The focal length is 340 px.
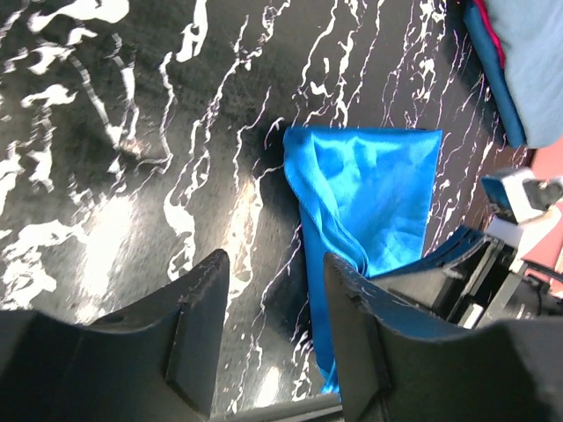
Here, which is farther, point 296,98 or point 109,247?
point 296,98

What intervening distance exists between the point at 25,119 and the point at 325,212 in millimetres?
209

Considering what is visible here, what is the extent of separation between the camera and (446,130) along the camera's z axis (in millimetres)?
404

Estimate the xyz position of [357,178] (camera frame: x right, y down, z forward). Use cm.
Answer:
(7.1, -3.4, 32.6)

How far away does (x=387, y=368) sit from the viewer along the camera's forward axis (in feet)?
0.202

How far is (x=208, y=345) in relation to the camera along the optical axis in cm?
10.7

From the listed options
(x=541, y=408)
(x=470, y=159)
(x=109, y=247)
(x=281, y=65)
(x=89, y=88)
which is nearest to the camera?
(x=541, y=408)

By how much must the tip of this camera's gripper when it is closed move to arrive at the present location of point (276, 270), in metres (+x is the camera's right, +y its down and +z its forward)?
(-0.004, 0.031, 0.159)

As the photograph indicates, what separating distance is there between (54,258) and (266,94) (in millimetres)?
177

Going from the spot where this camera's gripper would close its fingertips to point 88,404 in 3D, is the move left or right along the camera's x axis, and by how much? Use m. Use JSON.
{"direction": "left", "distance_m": 0.025}

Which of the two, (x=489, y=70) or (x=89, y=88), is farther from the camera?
(x=489, y=70)

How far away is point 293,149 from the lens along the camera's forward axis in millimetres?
263

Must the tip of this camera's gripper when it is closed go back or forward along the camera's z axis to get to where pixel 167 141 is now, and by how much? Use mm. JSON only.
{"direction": "forward", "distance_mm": 73}

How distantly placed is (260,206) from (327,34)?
0.482 ft

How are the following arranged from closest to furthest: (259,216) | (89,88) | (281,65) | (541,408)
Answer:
1. (541,408)
2. (89,88)
3. (281,65)
4. (259,216)

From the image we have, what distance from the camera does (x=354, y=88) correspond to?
30.3 centimetres

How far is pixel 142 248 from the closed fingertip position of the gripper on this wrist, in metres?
0.125

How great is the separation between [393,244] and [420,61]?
0.191 metres

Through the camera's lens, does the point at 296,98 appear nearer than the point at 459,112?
Yes

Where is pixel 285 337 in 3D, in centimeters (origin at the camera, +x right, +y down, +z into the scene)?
(0.3, 12.2, 33.9)

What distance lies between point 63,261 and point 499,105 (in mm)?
511

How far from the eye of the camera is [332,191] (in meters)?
0.311

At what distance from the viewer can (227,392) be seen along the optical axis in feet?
1.032

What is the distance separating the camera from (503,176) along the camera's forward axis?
271 mm

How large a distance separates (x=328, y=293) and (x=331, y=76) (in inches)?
8.27

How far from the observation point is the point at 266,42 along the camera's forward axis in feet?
0.797

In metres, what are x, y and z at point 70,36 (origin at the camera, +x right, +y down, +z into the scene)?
(-0.112, -0.094, 0.179)
